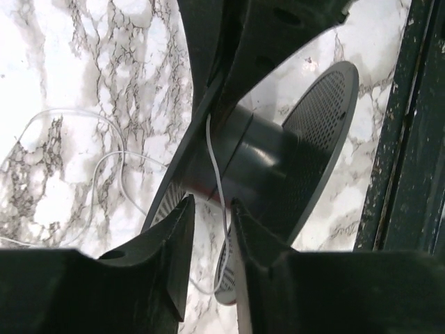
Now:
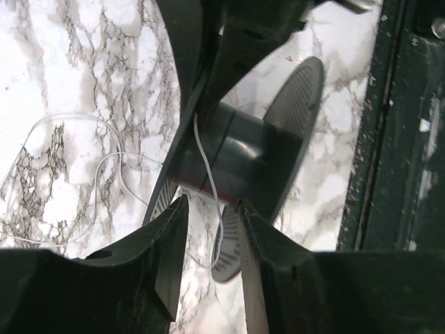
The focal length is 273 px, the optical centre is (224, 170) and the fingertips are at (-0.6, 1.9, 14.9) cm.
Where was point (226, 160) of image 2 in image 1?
[239, 168]
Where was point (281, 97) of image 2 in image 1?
[304, 102]
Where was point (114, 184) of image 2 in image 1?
[113, 184]
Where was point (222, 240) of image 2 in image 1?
[228, 254]
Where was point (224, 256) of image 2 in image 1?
[228, 272]
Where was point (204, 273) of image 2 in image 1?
[204, 288]
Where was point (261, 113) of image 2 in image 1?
[280, 118]
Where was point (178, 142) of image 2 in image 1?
[187, 144]
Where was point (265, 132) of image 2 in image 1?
[284, 140]
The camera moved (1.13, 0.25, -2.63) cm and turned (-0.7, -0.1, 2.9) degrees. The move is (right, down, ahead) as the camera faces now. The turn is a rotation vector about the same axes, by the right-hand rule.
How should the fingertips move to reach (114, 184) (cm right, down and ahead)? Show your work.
In image 1: (113, 184)
Lens distortion: small
Without the rotation = (113, 184) rotated by (0.7, 0.1, -2.9) degrees = (114, 186)
Disparity in y = 186 - 184 = 2 px, too small to triangulate
Depth ≈ 34.4 cm
Right of the camera = (x - centre x) * depth / focal length = (114 - 224) * 34.4 / 273 = -13.9 cm
Down from the camera = (y - centre y) * depth / focal length = (184 - 170) * 34.4 / 273 = 1.8 cm
Offset = (right, down, depth) - fingertips = (-13.9, 1.8, 34.4) - (-0.6, 1.9, 14.9) = (-13.3, -0.1, 19.5) cm
Would closing now pinch that exact spot? no
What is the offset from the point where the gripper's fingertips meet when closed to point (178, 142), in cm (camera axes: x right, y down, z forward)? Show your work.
In image 1: (187, 144)
Lens distortion: small
Without the rotation = (187, 144) rotated by (0.7, 0.1, -2.9) degrees = (186, 143)
Disparity in x = 186 - 178 = 8 px, too small to triangulate
Depth ≈ 14.1 cm
Right of the camera = (x - centre x) * depth / focal length = (178 - 224) * 14.1 / 273 = -2.4 cm
Down from the camera = (y - centre y) * depth / focal length = (142 - 170) * 14.1 / 273 = -1.4 cm
Offset = (right, down, depth) - fingertips = (-2.4, -1.4, 14.1) - (-0.6, 1.9, 14.9) = (-1.8, -3.3, -0.8) cm
Would closing now pinch that exact spot? no
